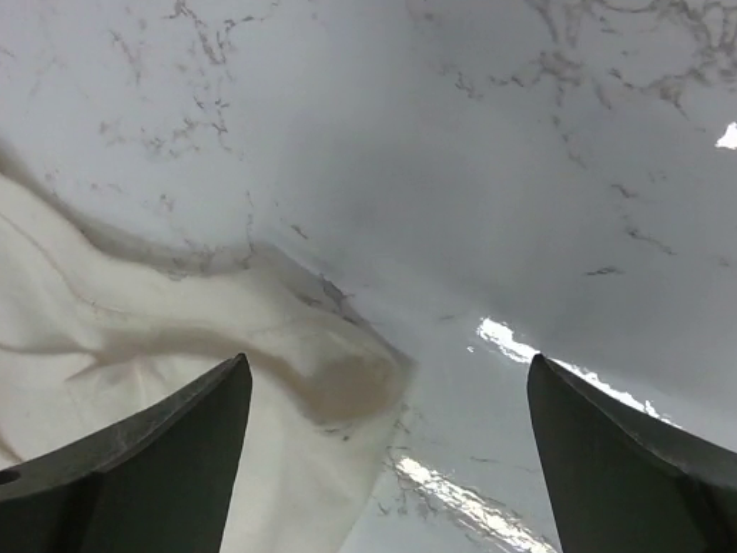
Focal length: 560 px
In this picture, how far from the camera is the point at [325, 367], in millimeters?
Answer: 191 millimeters
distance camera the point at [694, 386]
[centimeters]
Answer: 14.1 centimeters
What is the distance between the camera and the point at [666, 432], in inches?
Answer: 3.5 inches
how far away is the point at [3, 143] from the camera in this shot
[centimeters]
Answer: 22.8 centimeters
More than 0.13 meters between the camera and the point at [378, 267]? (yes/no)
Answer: yes
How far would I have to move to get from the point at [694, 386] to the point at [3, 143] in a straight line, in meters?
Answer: 0.260 meters
